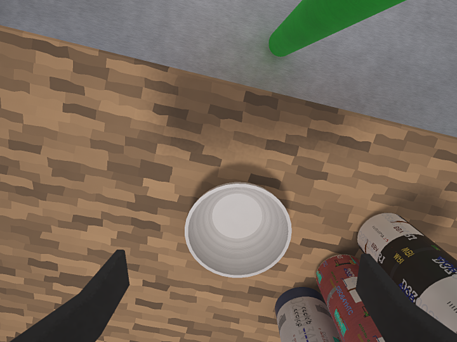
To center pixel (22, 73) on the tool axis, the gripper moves 19.3cm to the left and 9.4cm up.
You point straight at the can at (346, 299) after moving 9.4cm to the right and 9.7cm down.
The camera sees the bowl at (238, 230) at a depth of 28.4cm.
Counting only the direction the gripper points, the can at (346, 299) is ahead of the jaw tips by 9.2cm.
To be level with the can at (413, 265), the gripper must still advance 7.6cm.
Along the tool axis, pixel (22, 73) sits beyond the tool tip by 13.8cm.
